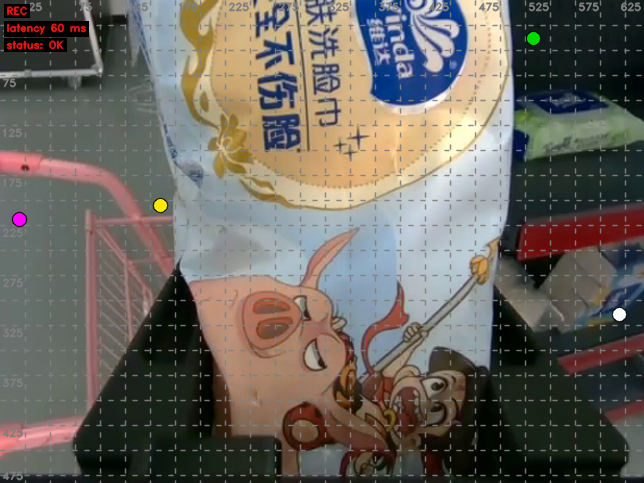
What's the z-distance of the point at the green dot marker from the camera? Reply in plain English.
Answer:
Measured from the camera, the point at the green dot marker is 72.4 centimetres away.
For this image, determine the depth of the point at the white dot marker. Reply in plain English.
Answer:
The point at the white dot marker lies at roughly 99.2 centimetres from the camera.
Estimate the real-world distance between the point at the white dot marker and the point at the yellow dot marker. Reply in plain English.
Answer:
The point at the yellow dot marker lies at a distance from the point at the white dot marker of about 155.1 centimetres.
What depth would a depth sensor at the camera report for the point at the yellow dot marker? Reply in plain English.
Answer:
The point at the yellow dot marker appears at a camera distance of 178.0 centimetres.
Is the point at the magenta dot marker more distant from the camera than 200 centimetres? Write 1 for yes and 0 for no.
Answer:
0
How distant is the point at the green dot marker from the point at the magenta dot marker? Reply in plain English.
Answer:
From the point at the magenta dot marker to the point at the green dot marker it is 172.1 centimetres.
